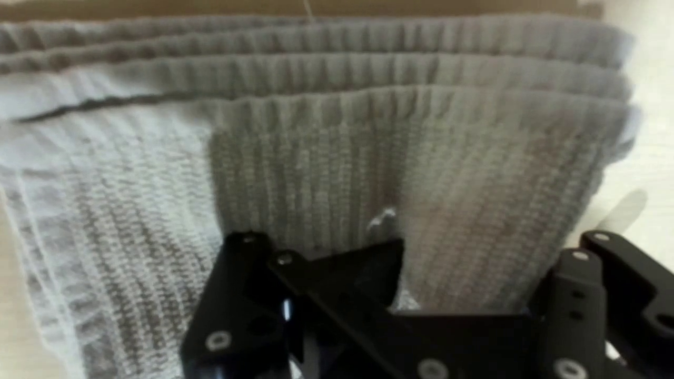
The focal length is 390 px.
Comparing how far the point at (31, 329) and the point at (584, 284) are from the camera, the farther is the point at (31, 329).
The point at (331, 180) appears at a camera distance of 13.3 centimetres.
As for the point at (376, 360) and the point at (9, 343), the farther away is the point at (9, 343).
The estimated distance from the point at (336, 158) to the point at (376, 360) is 7.2 centimetres.
